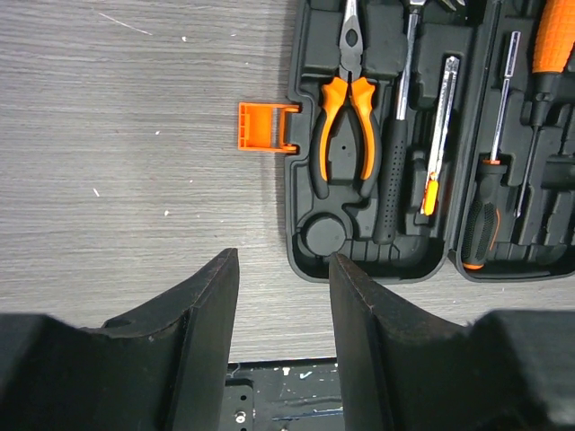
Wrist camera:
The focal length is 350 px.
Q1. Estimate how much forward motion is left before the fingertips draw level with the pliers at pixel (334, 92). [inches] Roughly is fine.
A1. ~6 inches

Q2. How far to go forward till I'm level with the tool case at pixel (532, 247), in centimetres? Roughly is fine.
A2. ~11 centimetres

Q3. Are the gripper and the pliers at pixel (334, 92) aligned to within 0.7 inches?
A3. no

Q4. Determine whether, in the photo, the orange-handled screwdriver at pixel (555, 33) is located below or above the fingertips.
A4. above

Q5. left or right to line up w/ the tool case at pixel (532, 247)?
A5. right

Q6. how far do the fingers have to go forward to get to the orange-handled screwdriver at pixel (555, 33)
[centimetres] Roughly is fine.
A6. ~20 centimetres

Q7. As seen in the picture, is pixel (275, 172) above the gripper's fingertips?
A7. yes

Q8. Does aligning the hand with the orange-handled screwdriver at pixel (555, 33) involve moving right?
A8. yes

